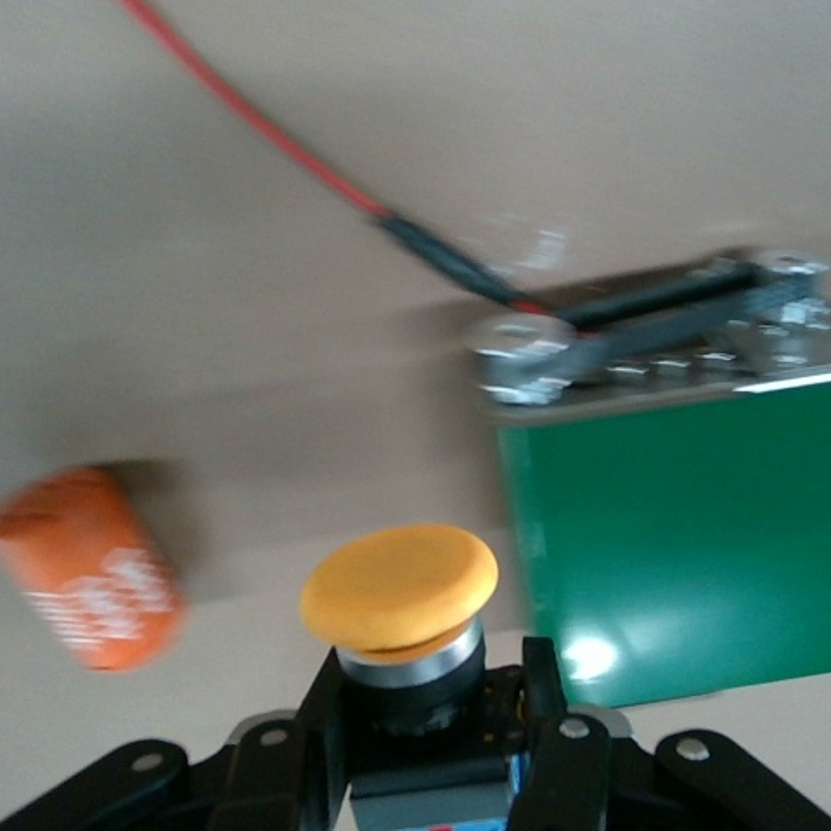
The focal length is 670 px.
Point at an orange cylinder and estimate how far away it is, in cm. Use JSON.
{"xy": [87, 565], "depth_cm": 26.5}
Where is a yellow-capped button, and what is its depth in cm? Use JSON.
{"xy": [399, 591], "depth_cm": 12.7}
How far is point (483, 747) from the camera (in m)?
0.130
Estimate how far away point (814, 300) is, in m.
0.230
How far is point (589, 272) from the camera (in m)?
0.259
